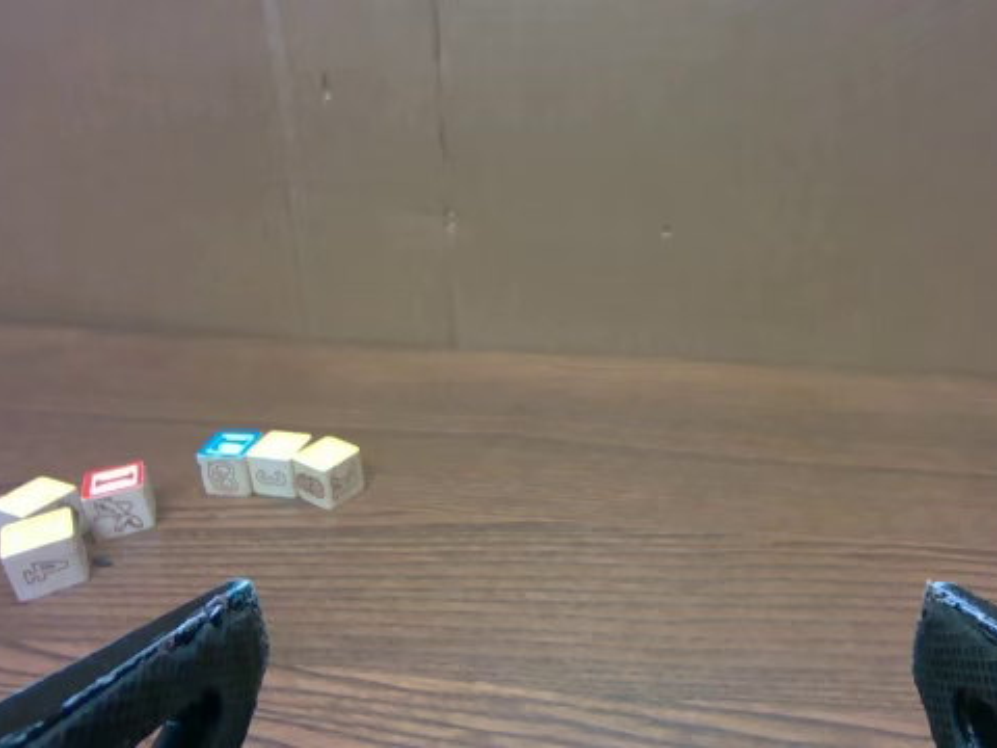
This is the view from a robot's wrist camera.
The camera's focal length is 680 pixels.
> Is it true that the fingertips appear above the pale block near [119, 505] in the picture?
no
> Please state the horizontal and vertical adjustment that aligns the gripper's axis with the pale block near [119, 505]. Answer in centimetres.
26.9 centimetres to the left; 15.8 centimetres down
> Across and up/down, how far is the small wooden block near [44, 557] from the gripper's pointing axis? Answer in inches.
10.9 inches to the left; 6.2 inches down
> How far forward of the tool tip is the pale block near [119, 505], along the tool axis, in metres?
0.243 metres
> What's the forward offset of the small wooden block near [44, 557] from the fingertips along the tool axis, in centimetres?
19.6 centimetres
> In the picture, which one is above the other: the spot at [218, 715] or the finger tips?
the finger tips
